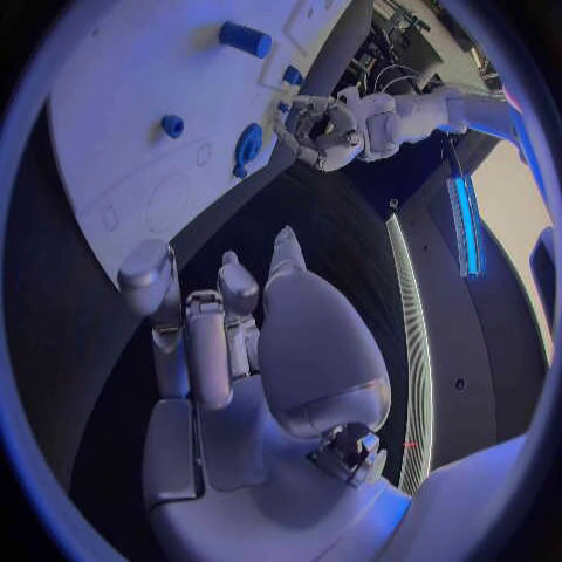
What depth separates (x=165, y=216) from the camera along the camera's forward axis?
0.16 meters

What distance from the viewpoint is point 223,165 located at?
0.692 feet

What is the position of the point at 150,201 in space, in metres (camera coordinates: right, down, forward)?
(-0.131, -0.064, 0.122)

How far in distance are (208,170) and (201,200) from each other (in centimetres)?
4.4

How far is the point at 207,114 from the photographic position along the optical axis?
0.392 ft

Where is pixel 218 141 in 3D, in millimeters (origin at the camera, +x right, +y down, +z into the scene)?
(-77, -143, 164)

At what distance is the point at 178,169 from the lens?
0.14 m

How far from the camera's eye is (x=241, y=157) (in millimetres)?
223

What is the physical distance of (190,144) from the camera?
128 millimetres

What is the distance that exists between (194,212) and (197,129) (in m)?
0.11

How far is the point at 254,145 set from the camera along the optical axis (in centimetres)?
22.3

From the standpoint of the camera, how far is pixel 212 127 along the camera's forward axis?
0.456ft

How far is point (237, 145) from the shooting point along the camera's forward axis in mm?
208

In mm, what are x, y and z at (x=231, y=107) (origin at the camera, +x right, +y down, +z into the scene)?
(-56, -165, 140)
